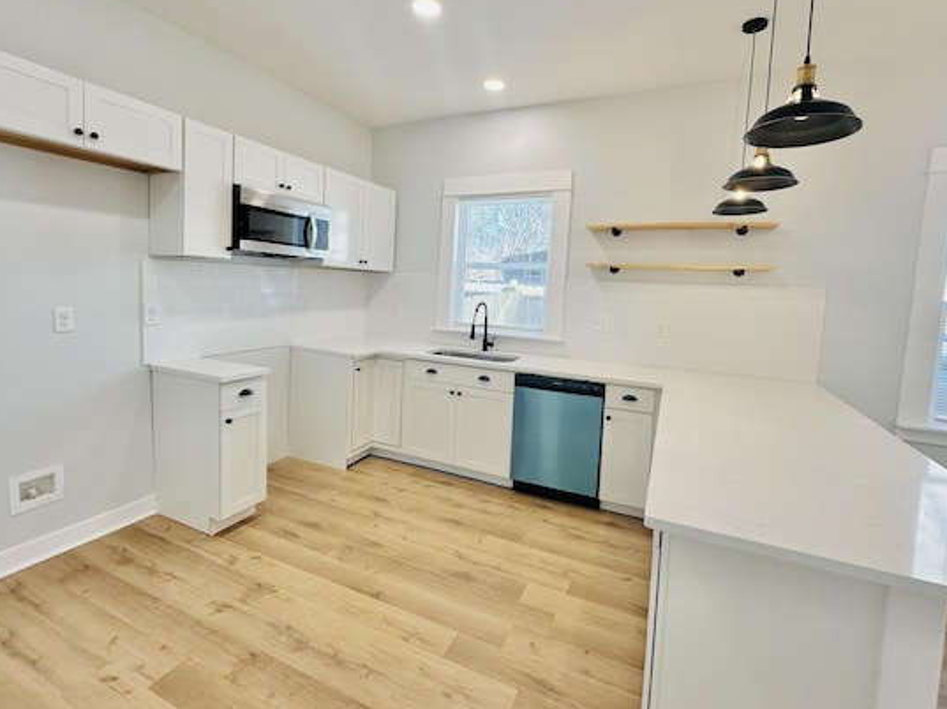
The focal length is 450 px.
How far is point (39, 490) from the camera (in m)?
2.166
